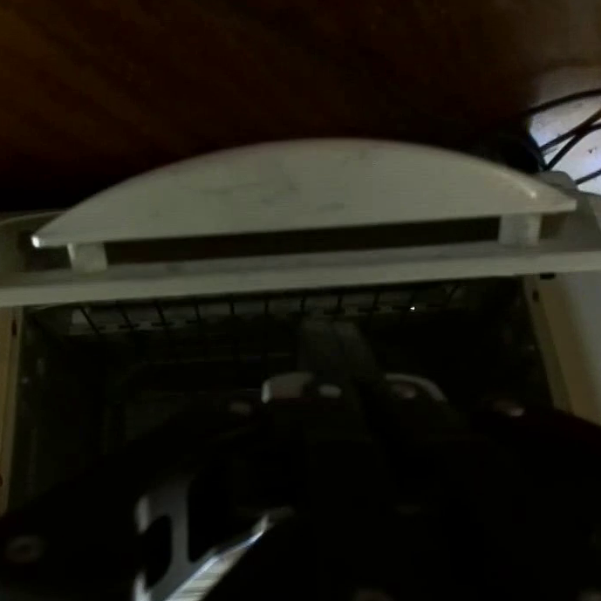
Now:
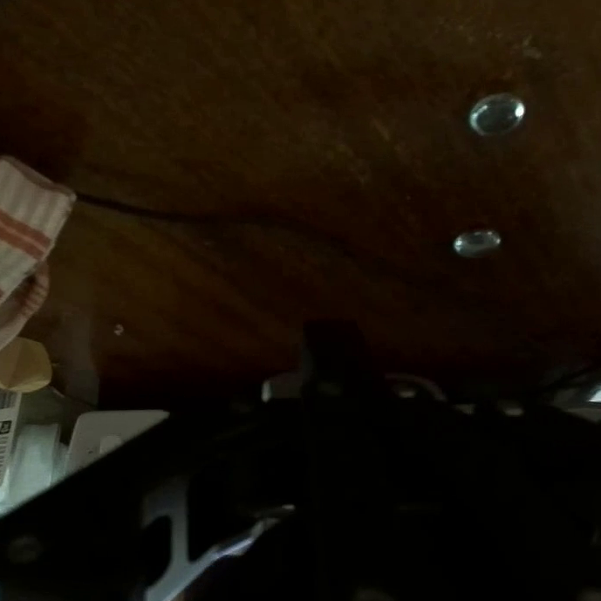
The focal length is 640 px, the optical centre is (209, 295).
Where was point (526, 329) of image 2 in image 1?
[404, 90]
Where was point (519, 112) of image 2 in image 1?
out of view
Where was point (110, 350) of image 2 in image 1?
out of view
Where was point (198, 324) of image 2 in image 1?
[8, 90]
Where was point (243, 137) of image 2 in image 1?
out of view
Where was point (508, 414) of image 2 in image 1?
on the gripper
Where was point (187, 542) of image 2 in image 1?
on the gripper
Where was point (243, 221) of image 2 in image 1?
out of view
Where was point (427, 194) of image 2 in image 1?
out of view
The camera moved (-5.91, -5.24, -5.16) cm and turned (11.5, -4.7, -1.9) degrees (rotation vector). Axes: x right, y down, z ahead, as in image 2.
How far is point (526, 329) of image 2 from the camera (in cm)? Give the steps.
Match in image 1: (404, 90)
Lens distortion: small
With the camera's turn undone = (404, 90) rotated by (-11.5, 4.7, 1.9) degrees = (458, 228)
Disparity in y = 228 - 329 = -101 px
Pixels from centre = 228 - 295 = -67 px
Depth = (focal length * move down - pixels from centre * move ahead) / disparity = (640 * (-5.24) - (-67) * (-5.16)) / (-101) = (-3353.6 - 345.72) / (-101) = -3699.32 / (-101) = 36.6 cm
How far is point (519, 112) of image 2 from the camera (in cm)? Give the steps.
Match in image 1: out of view, so can't triangulate
Depth by eye ≈ 24.1 cm
